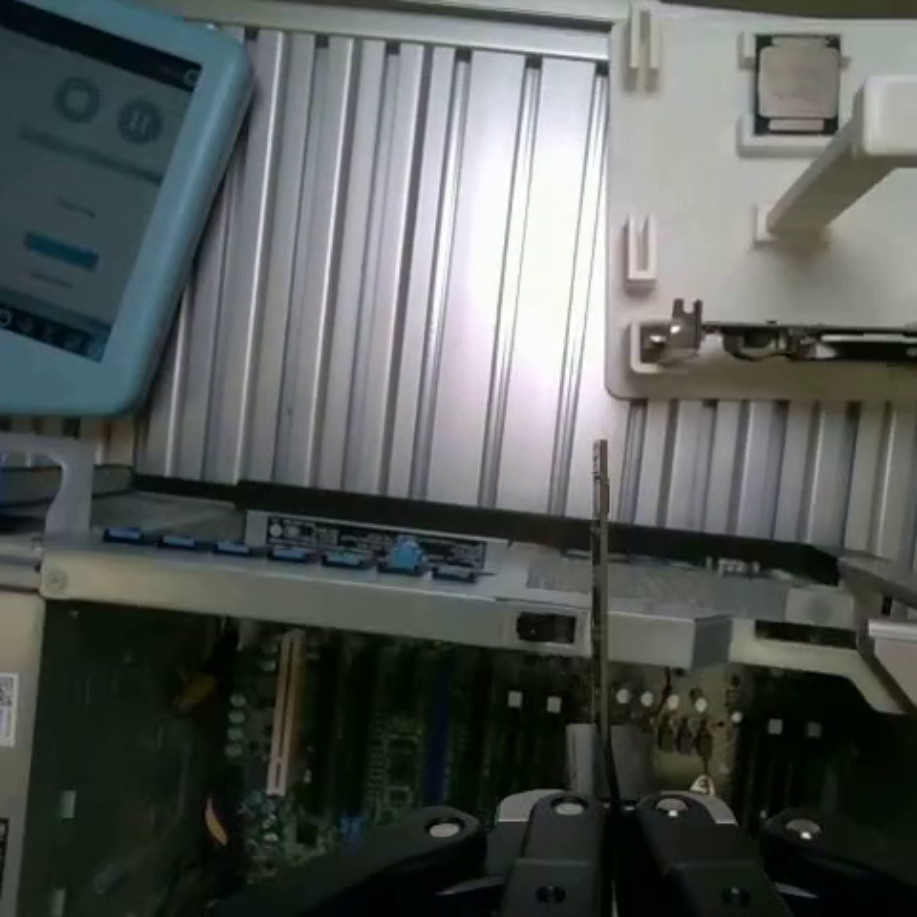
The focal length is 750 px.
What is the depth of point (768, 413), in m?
0.42
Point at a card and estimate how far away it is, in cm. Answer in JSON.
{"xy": [837, 346], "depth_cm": 34.0}
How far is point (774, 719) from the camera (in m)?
0.39
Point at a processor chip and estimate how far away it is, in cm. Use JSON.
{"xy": [795, 86], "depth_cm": 39.5}
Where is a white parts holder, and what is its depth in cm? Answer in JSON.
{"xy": [703, 230], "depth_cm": 40.9}
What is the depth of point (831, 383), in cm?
41.1
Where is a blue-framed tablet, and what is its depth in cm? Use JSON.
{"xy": [52, 191], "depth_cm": 39.0}
